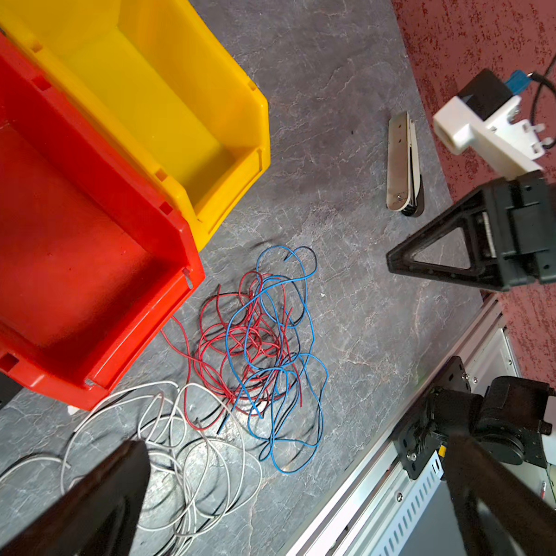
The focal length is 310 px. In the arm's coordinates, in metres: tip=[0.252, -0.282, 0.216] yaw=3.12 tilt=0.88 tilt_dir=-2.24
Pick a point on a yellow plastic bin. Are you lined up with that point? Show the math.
Yellow plastic bin: at (135, 59)
Spot straight below the gripper: (149, 382)
Error right in the image ≈ -0.036 m
Error up in the image ≈ 0.266 m
Image right, in the arm's axes = (cos(yaw), sin(yaw)) = (cos(3.12), sin(3.12)) = (-1.000, 0.022)
Image up, in the arm's axes = (-sin(yaw), cos(yaw)) = (-0.022, -1.000)
Move = error right · image right + error up · image up = -0.036 · (-1.000, 0.022) + 0.266 · (-0.022, -1.000) = (0.030, -0.267) m
Target = tip + move = (0.252, -0.282) + (0.030, -0.267) = (0.282, -0.549) m
Length of the move = √(0.030² + (-0.267)²) = 0.269 m
Lined up (within 0.02 m)? 0.269 ≥ 0.02, so no
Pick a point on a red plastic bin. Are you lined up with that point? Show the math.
Red plastic bin: at (17, 236)
Spot straight below the gripper: (149, 382)
Error right in the image ≈ -0.095 m
Error up in the image ≈ 0.099 m
Image right, in the arm's axes = (cos(yaw), sin(yaw)) = (cos(3.12), sin(3.12)) = (-1.000, 0.022)
Image up, in the arm's axes = (-sin(yaw), cos(yaw)) = (-0.022, -1.000)
Move = error right · image right + error up · image up = -0.095 · (-1.000, 0.022) + 0.099 · (-0.022, -1.000) = (0.093, -0.101) m
Target = tip + move = (0.252, -0.282) + (0.093, -0.101) = (0.345, -0.383) m
Length of the move = √(0.093² + (-0.101)²) = 0.137 m
Lined up (within 0.02 m)? 0.137 ≥ 0.02, so no
